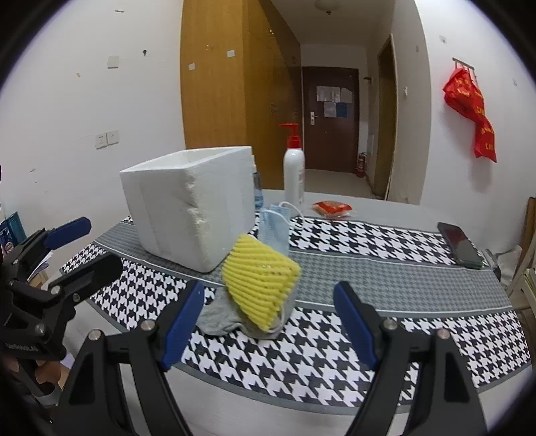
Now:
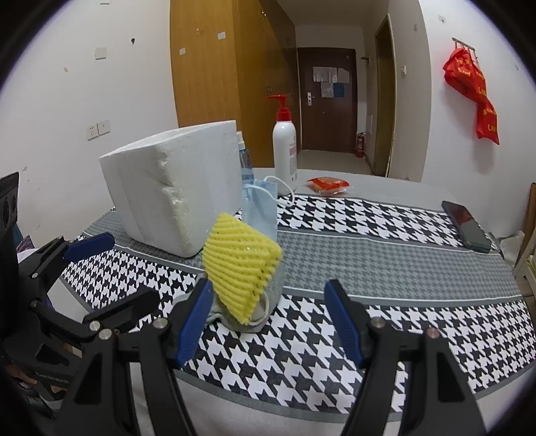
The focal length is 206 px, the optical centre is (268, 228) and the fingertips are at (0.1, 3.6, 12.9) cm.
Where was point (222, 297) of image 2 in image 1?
[245, 308]
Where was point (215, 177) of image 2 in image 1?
[233, 199]
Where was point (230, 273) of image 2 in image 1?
[252, 287]
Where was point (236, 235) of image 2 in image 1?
[258, 255]
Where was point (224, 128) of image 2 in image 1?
[242, 154]
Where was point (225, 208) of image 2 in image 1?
[241, 228]
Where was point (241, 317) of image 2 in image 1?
[263, 325]
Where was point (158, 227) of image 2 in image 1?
[178, 243]
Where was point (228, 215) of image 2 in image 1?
[248, 236]
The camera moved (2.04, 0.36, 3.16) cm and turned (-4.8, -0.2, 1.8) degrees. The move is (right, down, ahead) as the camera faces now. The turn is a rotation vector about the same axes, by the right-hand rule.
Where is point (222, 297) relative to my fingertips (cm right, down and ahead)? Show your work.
Same point in image 1: (245, 308)
Lens distortion: small
With the camera's turn undone = (245, 308) rotated by (4.8, 0.2, -1.8) degrees = (249, 289)
Shift in x = 249 - 222 = 27 px
Pixels from centre = 249 - 268 = -19 px
Depth = (focal length * move right - pixels from centre * move ahead) / shift = (206 * 2.04 - (-19) * 3.16) / 27 = (420.24 - (-60.04)) / 27 = 480.28 / 27 = 17.8 cm
Right of the camera ≈ -4.2 cm
Down from the camera ≈ 6.4 cm
Offset = (right, down, depth) - fingertips = (-4.2, 6.4, 17.8) - (0.1, 3.6, 12.9) = (-4.3, 2.8, 4.9) cm
Between the fingers? no
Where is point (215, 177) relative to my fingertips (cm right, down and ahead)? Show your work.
Same point in image 1: (233, 199)
Lens distortion: too large to triangulate
Estimated depth ≈ 29.0 cm
Right of the camera ≈ -7.7 cm
Down from the camera ≈ -7.5 cm
Offset = (right, down, depth) - fingertips = (-7.7, -7.5, 29.0) - (0.1, 3.6, 12.9) = (-7.8, -11.1, 16.1) cm
Between the fingers? no
